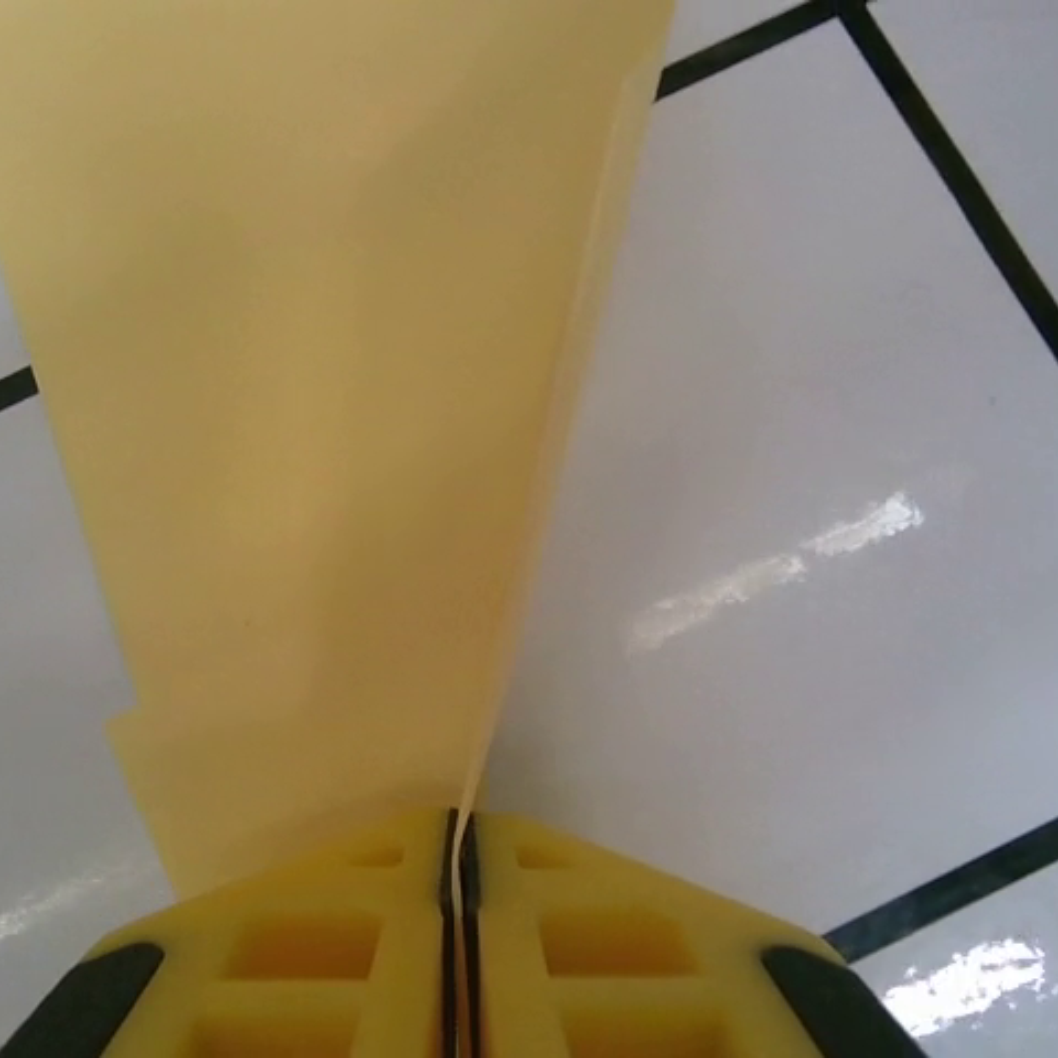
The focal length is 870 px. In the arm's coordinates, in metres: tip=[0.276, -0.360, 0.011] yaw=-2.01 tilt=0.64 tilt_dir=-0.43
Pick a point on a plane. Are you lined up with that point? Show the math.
Plane: pixel (325, 397)
Going straight down, the gripper lands at: (463, 845)
Offset right in the image ≈ -0.017 m
Offset up in the image ≈ 0.052 m
Image right, in the arm's axes = (cos(yaw), sin(yaw)) = (cos(-2.01), sin(-2.01)) = (-0.425, -0.905)
Image up, in the arm's axes = (-sin(yaw), cos(yaw)) = (0.905, -0.425)
Move = offset right · image right + offset up · image up = -0.017 · (-0.425, -0.905) + 0.052 · (0.905, -0.425) = (0.054, -0.007) m
Target = tip + move = (0.276, -0.360) + (0.054, -0.007) = (0.330, -0.367) m
Distance to move = √(0.054² + (-0.007)²) = 0.054 m
Lined up (within 0.02 m)? 0.054 ≥ 0.02, so no
